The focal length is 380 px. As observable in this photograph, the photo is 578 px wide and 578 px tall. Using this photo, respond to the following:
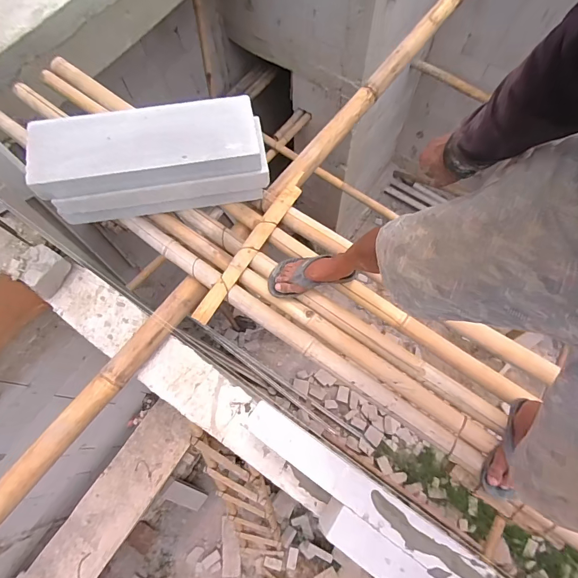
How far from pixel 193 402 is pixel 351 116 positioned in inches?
44.54

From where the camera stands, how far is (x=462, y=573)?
0.76m

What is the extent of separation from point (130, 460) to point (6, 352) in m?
1.27

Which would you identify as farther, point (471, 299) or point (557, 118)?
point (471, 299)

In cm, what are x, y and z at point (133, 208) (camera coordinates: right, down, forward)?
(-45.7, -23.6, 110.5)

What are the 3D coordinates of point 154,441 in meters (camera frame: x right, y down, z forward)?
(-0.818, 0.927, 2.288)

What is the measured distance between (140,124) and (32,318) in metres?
0.81

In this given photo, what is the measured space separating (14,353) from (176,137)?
963 mm

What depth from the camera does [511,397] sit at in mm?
981

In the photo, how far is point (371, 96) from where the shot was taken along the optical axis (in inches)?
55.46

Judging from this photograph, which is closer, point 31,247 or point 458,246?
point 458,246

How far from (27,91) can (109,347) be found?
0.94 metres

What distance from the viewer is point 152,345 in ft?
3.60

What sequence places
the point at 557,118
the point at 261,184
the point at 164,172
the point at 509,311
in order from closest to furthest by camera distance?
the point at 557,118
the point at 509,311
the point at 164,172
the point at 261,184

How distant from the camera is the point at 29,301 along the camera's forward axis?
127.1cm

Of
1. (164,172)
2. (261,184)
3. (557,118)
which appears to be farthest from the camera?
(261,184)

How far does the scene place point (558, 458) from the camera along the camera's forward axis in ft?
1.70

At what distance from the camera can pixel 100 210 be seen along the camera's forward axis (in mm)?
1076

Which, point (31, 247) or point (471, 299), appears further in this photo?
point (31, 247)

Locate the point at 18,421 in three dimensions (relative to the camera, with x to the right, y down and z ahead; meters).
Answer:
(-1.135, 0.553, 1.580)

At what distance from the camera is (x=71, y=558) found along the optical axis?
6.555 feet

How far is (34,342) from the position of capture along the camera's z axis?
135.8 cm

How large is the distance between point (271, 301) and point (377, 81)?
984mm
